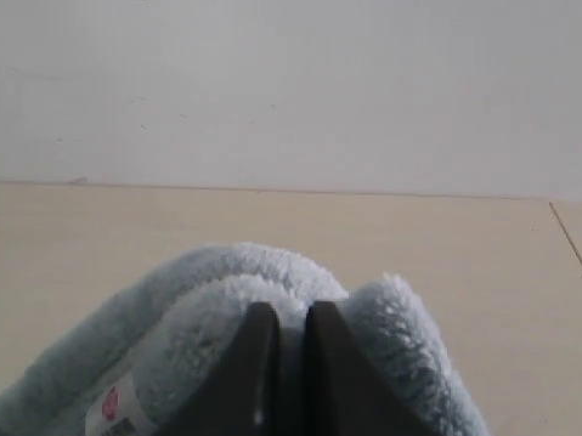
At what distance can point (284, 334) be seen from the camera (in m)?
0.114

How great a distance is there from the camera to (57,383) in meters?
0.139

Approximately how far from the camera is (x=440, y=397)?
112 millimetres

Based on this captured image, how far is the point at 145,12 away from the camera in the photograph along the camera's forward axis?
0.570 metres

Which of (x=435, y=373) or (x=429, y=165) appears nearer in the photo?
(x=435, y=373)

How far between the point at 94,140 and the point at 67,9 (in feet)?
0.512

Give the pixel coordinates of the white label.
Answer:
(117, 420)

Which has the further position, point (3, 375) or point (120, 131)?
point (120, 131)

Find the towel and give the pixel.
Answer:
(201, 322)

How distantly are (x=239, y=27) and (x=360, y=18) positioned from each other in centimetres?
11.8

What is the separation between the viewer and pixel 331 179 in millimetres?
717

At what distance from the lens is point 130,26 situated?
0.579 m

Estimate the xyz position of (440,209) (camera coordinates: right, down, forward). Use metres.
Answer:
(0.181, -0.010, 0.723)

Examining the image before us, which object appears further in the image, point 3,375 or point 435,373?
point 3,375

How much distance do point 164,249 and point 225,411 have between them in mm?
582

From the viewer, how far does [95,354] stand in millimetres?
136

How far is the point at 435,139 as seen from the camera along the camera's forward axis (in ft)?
2.218

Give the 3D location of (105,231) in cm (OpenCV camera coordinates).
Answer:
(-20.4, 1.4, 66.3)

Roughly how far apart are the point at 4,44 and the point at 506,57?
504mm
